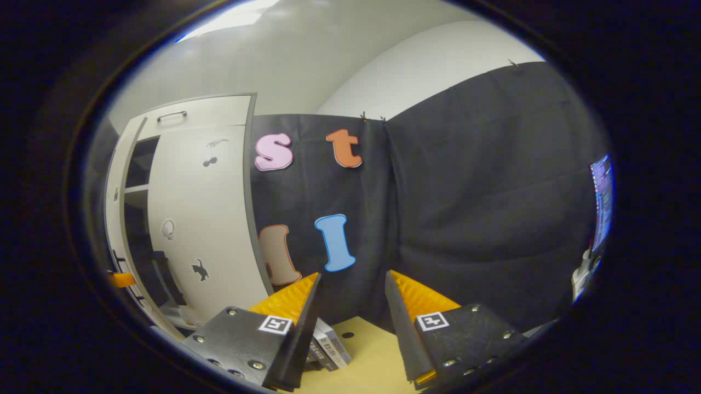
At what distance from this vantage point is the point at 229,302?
25.5 cm

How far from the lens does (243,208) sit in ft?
1.104

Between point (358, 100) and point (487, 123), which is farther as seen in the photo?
point (358, 100)

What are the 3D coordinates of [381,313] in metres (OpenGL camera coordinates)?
(0.195, -0.827, -0.907)

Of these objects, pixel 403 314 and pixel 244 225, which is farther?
pixel 244 225

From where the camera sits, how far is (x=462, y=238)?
0.701 meters

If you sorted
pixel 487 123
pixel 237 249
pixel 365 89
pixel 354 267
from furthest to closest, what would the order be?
1. pixel 365 89
2. pixel 354 267
3. pixel 487 123
4. pixel 237 249

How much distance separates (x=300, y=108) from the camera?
2354 millimetres

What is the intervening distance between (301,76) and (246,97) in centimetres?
185.9

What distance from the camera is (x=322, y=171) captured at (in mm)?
892

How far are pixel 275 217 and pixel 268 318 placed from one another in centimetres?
73.2

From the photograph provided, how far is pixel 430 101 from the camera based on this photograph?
80.8 centimetres

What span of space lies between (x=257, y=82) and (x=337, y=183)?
1.964 m

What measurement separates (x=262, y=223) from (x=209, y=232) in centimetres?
43.6

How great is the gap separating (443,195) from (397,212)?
1.021 feet

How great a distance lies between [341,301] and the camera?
0.808 m

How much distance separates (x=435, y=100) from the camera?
78.0 centimetres

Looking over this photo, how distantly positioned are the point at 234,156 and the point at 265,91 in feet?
7.210

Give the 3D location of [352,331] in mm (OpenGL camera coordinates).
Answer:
(6, -775, -682)

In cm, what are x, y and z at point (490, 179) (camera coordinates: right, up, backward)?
(61.1, 10.9, -59.5)

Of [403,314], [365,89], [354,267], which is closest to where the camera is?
[403,314]

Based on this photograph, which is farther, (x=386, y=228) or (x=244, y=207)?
(x=386, y=228)

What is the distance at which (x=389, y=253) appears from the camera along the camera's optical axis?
0.955 m
